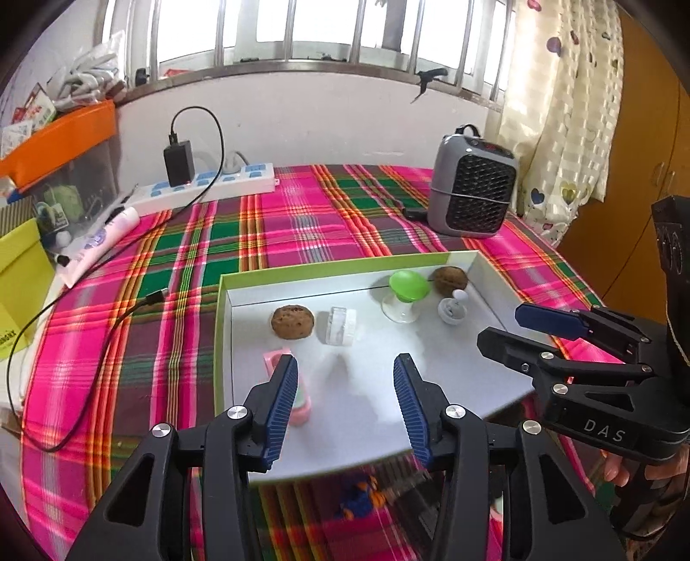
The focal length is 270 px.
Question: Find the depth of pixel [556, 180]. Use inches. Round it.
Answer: It's roughly 21 in from the lens.

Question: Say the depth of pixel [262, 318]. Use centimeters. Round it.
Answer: Looks like 20 cm.

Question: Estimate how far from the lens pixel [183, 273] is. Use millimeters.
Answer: 232 mm, roughly.

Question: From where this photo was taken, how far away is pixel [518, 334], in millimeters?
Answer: The camera is 201 mm from pixel [518, 334].

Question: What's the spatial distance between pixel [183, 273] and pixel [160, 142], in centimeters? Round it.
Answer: Around 39 cm.

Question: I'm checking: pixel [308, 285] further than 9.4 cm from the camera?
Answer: yes

